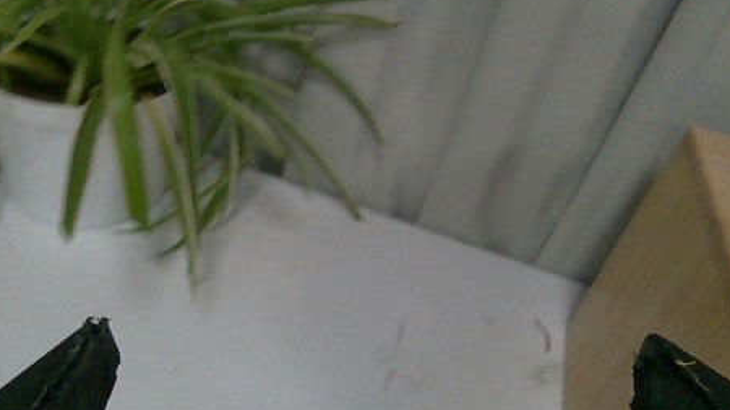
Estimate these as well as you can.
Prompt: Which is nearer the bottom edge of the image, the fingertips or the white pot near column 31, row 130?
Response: the fingertips

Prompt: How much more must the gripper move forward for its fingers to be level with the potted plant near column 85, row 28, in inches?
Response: about 16.1 inches

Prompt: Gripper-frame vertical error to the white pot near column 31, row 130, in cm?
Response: 12.6 centimetres down

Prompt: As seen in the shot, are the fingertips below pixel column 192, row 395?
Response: no

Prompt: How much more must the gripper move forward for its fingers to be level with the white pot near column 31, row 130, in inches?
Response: about 13.9 inches

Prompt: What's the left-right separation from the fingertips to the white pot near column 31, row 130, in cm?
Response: 20.8 centimetres to the left

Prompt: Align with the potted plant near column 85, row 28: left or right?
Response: left

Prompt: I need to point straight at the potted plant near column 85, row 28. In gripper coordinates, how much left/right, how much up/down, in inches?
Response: 6.9 inches to the left, 2.6 inches down

